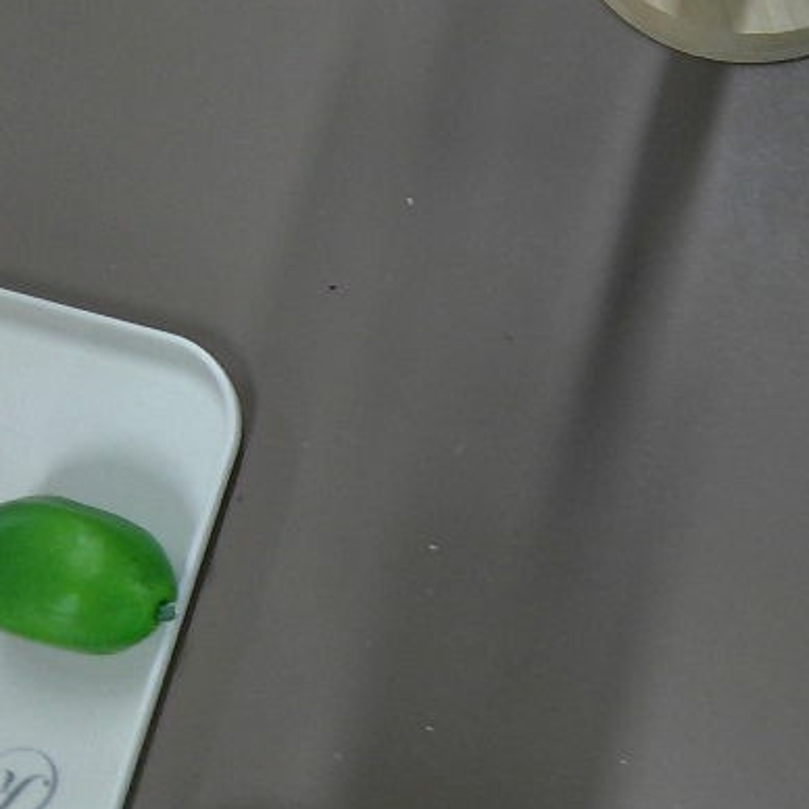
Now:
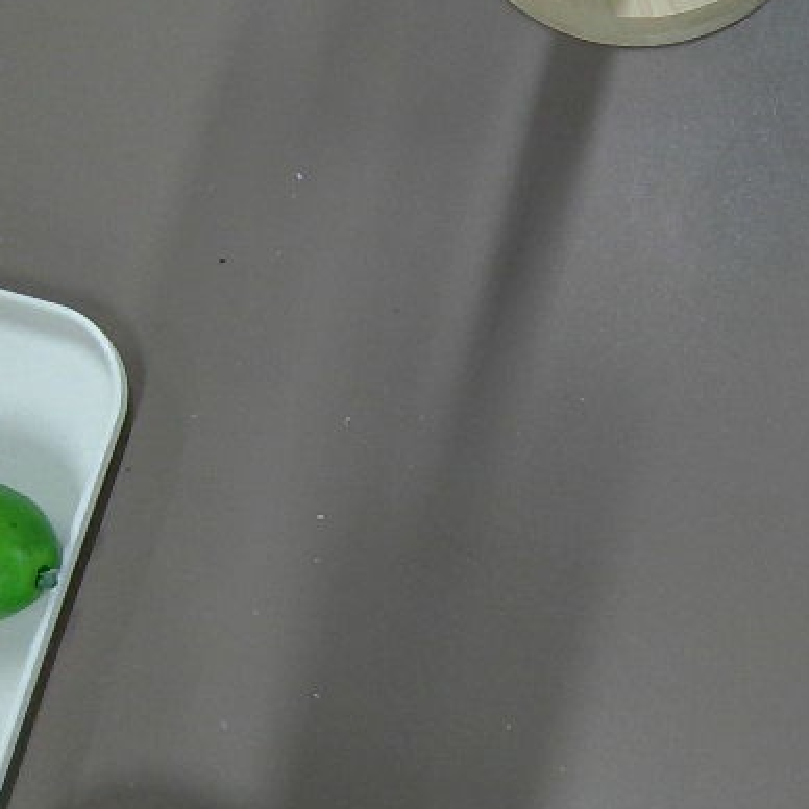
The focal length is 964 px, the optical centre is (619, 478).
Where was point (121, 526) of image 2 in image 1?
[234, 556]
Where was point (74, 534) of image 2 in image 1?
[189, 567]
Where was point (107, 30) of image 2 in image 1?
[215, 55]
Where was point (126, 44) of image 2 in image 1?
[234, 69]
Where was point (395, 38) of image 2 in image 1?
[504, 59]
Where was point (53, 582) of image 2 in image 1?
[170, 615]
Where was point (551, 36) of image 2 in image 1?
[667, 54]
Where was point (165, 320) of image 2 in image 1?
[276, 348]
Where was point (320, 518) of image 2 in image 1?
[432, 549]
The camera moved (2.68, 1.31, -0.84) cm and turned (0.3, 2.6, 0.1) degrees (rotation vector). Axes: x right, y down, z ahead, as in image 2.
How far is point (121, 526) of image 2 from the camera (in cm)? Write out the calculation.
Match in image 1: (234, 556)
Lens distortion: small
With the camera's turn undone = (234, 556) rotated by (-0.3, -2.6, -0.1) degrees = (182, 563)
Parallax in x = 182 - 121 = 61 px
Pixels from centre = 182 - 619 = -437 px
Depth = (focal length * move right - pixels from centre * move ahead) / parallax = (964 * 2.68 - (-437) * (-0.84)) / 61 = (2583.52 - 367.08) / 61 = 2216.44 / 61 = 36.3 cm
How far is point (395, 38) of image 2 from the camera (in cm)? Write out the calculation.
Match in image 1: (504, 59)
Lens distortion: small
With the camera's turn undone = (504, 59) rotated by (-0.3, -2.6, -0.1) degrees = (459, 63)
Parallax in x = 459 - 395 = 64 px
Pixels from centre = 459 - 619 = -160 px
Depth = (focal length * move right - pixels from centre * move ahead) / parallax = (964 * 2.68 - (-160) * (-0.84)) / 64 = (2583.52 - 134.4) / 64 = 2449.12 / 64 = 38.3 cm
